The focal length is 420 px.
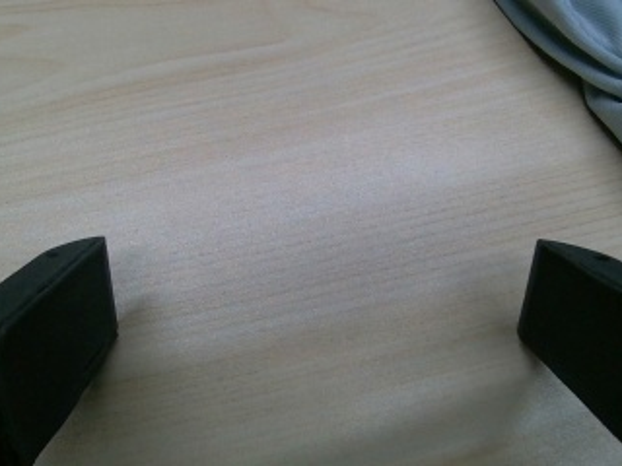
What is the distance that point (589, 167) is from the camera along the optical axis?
124 millimetres

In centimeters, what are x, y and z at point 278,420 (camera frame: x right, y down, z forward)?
(-0.7, 4.0, 9.0)

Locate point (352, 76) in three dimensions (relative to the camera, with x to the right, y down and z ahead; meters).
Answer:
(0.013, -0.049, 0.134)

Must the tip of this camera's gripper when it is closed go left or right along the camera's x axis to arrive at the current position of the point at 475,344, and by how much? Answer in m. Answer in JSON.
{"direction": "right", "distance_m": 0.037}

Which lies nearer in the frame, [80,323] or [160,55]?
[80,323]

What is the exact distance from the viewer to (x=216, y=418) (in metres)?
0.089

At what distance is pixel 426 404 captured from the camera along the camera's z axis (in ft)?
0.307

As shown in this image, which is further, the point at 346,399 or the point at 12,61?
the point at 12,61

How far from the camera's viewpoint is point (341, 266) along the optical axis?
0.347 feet

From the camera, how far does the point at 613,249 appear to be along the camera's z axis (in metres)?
0.113

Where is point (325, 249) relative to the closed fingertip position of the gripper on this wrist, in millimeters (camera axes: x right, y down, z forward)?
(3, -3, -6)

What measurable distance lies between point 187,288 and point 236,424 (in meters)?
0.033

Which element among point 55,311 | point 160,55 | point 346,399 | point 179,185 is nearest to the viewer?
point 55,311

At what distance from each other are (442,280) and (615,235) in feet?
0.159

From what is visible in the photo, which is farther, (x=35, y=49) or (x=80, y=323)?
(x=35, y=49)

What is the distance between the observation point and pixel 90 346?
73 mm

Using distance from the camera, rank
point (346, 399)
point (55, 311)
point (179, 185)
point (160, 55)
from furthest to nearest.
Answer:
1. point (160, 55)
2. point (179, 185)
3. point (346, 399)
4. point (55, 311)

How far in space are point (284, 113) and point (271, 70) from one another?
18 mm

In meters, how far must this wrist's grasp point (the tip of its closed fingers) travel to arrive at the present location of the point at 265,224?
0.017

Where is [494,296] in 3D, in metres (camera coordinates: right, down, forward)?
(0.044, 0.015, 0.105)

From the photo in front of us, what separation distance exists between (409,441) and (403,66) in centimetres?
10.8

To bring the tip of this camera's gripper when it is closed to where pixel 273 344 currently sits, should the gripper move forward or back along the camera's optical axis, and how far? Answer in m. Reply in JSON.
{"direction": "back", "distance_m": 0.017}

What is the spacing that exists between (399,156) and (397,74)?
0.103ft

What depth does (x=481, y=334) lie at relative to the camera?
0.331 ft

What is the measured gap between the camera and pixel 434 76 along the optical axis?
0.135 metres

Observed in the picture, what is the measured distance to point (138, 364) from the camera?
3.64 inches

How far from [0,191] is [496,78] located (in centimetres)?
15.0
